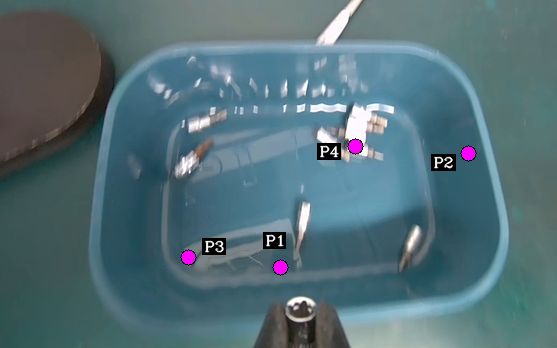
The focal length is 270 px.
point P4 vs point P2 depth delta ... 5 centimetres
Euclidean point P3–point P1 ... 7 centimetres
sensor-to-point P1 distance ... 20 centimetres
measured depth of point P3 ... 21 centimetres
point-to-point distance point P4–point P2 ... 8 centimetres
